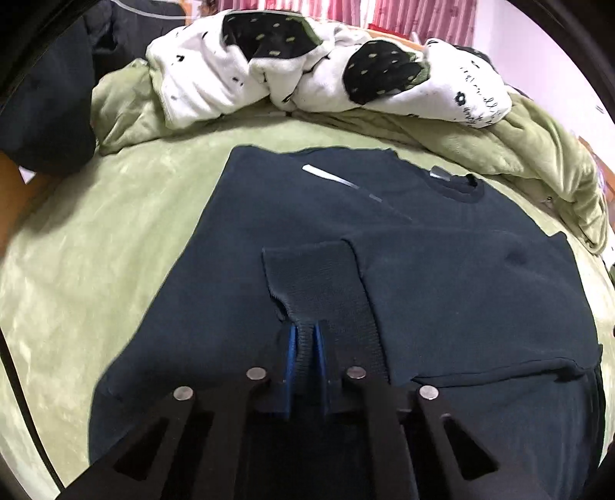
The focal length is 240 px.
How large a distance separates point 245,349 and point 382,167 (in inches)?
9.99

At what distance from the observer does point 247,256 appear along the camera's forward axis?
142 millimetres

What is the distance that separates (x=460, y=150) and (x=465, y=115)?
0.235 ft

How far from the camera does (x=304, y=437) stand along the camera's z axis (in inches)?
3.44

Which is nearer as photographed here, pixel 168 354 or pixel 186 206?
pixel 168 354

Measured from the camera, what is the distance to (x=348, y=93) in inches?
11.91

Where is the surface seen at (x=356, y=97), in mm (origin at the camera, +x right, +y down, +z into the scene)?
(86, -277, 305)

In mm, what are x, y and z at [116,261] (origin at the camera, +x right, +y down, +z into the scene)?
(-162, -5, 158)

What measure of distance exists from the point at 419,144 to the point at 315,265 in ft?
1.237

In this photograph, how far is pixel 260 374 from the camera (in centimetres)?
7.3

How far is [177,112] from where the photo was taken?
26.8 centimetres

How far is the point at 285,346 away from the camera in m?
0.092

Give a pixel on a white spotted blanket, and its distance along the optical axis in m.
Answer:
(215,84), 0.265 m

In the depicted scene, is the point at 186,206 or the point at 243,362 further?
the point at 186,206

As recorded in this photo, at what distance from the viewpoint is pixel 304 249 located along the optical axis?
14.7cm

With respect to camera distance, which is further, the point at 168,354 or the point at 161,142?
the point at 161,142

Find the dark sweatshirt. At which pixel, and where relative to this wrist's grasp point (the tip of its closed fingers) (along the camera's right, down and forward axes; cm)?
(238, 239), offset (-4.2, -5.3, 1.8)

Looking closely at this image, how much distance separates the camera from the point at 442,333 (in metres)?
0.125
